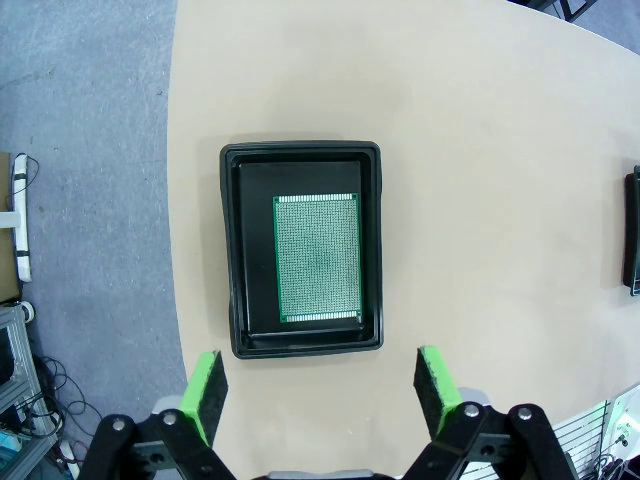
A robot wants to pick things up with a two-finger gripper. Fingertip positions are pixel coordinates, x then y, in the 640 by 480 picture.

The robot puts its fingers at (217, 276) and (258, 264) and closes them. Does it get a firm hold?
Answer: Yes

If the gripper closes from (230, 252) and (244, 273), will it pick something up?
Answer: No

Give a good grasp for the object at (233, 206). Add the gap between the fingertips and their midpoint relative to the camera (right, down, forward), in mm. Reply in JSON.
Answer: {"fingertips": [[219, 253], [254, 251]], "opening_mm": 32, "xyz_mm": [-76, 7, 323]}

